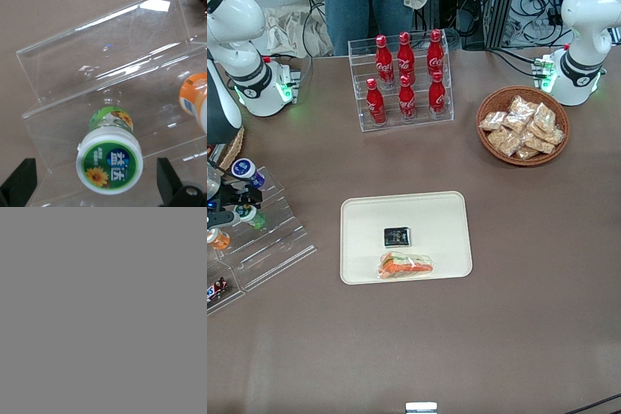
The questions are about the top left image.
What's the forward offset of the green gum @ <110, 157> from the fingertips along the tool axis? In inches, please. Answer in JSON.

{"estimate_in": 0.4}

